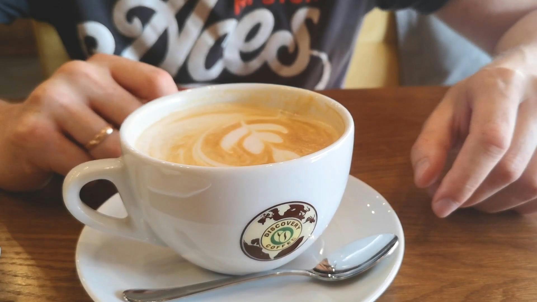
Input: Please report the distance between the lens and the white coffee cup @ column 220, row 195.
[a] 22.3 cm
[b] 10.6 cm
[c] 15.4 cm
Output: [a]
Input: Please report the distance between the lens and the white saucer @ column 170, row 270.
[a] 26.0 cm
[b] 11.9 cm
Output: [a]
Input: Please report the distance between the lens and the spot at pixel column 179, row 123.
[a] 15.6 cm
[b] 30.3 cm
Output: [b]
